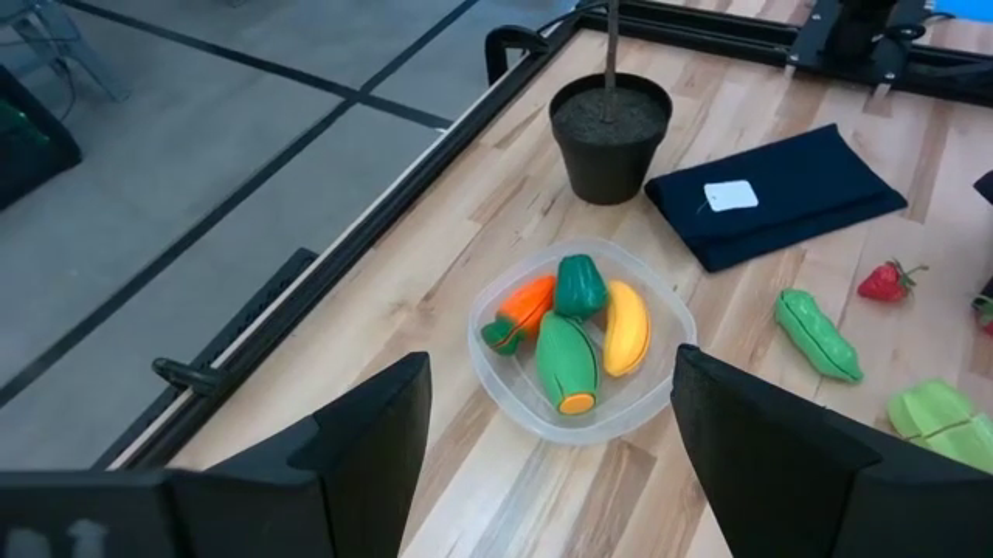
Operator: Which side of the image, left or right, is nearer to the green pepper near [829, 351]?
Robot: Right
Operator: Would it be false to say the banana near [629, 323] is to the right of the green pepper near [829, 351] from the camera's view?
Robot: Yes
